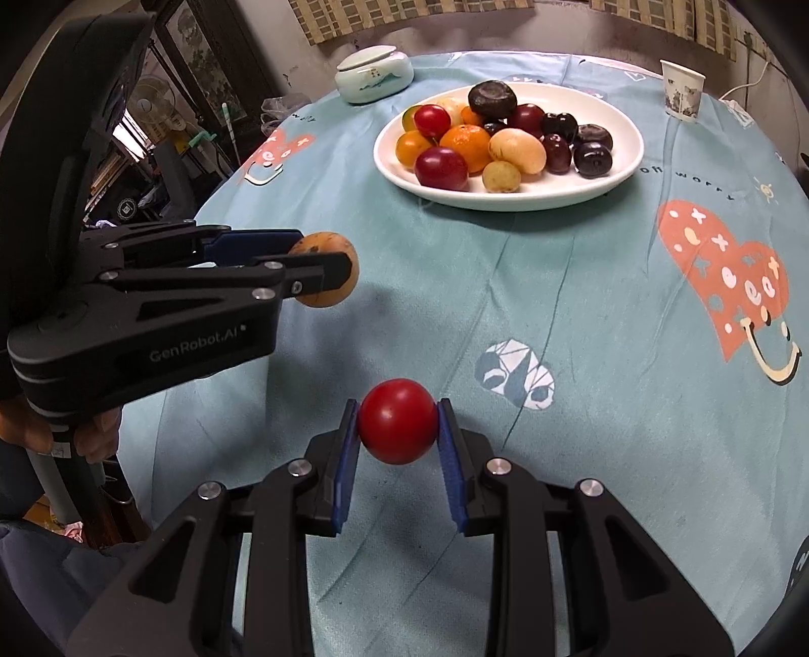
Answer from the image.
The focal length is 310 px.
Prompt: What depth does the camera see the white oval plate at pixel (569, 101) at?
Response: 0.235m

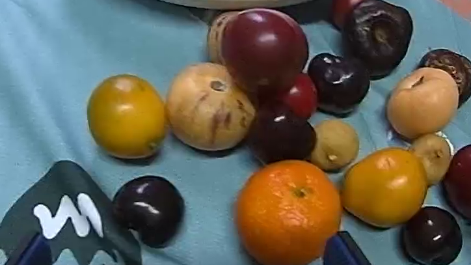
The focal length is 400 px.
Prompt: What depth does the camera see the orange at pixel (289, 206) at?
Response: 0.148m

